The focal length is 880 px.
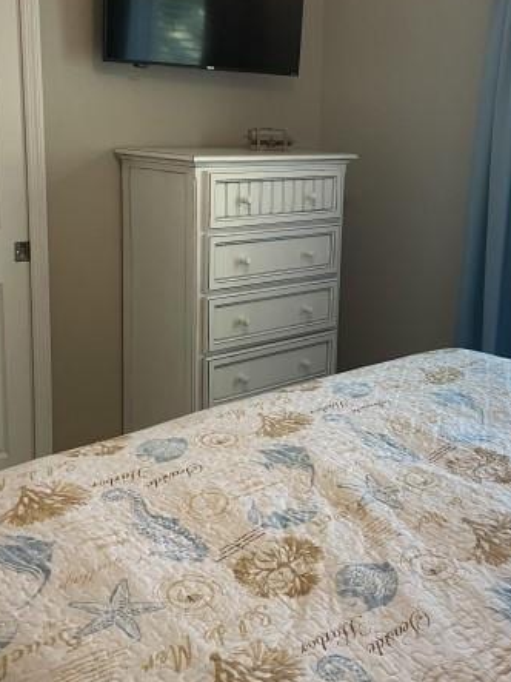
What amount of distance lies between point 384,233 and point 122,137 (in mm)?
1246

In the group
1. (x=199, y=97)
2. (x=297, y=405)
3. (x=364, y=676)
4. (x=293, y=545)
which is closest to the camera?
(x=364, y=676)

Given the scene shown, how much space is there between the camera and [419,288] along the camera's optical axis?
3.79 m

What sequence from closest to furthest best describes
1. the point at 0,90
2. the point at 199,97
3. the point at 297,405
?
1. the point at 297,405
2. the point at 0,90
3. the point at 199,97

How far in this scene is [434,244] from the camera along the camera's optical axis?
146 inches

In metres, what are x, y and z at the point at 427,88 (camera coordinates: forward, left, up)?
(3.63, -0.72, 1.06)

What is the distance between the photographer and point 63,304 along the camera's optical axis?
10.8ft

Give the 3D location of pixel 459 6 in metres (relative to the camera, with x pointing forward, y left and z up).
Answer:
(3.45, -0.82, 1.34)

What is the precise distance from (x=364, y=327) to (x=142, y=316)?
114 centimetres

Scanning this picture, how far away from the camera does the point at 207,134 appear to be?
3.60m

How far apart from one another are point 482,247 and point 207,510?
2.18m

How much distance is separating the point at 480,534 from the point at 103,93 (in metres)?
2.34

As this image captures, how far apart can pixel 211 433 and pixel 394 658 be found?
2.64 feet

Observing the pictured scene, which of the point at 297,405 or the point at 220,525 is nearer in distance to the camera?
the point at 220,525

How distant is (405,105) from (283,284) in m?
1.01

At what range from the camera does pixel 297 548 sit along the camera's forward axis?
1.43 metres

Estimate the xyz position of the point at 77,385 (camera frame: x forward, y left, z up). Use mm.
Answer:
(3396, 675, -168)

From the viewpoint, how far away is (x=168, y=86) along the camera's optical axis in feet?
11.3

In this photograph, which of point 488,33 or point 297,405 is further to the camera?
point 488,33

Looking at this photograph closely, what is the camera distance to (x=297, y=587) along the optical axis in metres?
1.32

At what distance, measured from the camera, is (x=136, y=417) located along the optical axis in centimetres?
349

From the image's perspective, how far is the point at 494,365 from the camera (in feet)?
7.93

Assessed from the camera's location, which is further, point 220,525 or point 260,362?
point 260,362
